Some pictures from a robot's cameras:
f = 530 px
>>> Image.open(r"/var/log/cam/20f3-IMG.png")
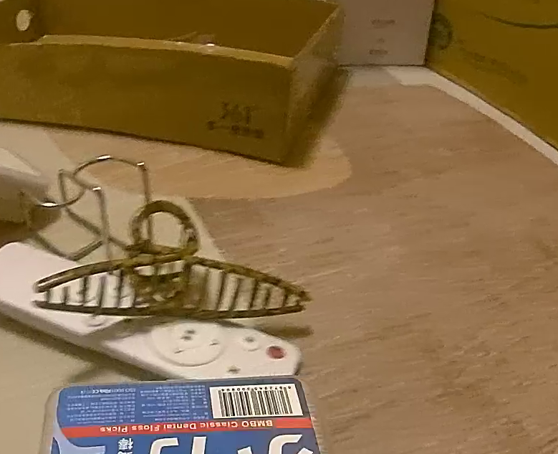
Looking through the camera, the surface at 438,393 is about 208 millimeters away.
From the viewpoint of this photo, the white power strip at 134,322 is 202 millimeters away.
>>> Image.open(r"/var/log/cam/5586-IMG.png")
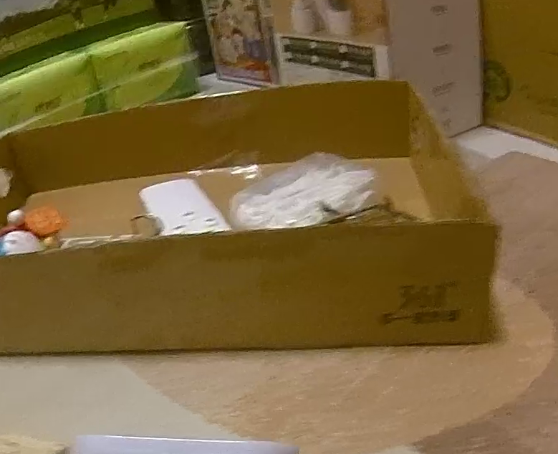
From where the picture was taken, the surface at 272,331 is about 236 millimeters away.
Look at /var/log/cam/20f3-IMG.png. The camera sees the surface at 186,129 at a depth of 338 millimeters.
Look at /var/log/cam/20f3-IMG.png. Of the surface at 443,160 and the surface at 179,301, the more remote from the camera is the surface at 443,160.
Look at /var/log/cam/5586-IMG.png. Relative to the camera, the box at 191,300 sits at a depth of 229 millimeters.
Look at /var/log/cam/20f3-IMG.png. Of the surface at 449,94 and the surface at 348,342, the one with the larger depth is the surface at 449,94.
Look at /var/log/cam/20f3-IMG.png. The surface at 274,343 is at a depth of 211 millimeters.
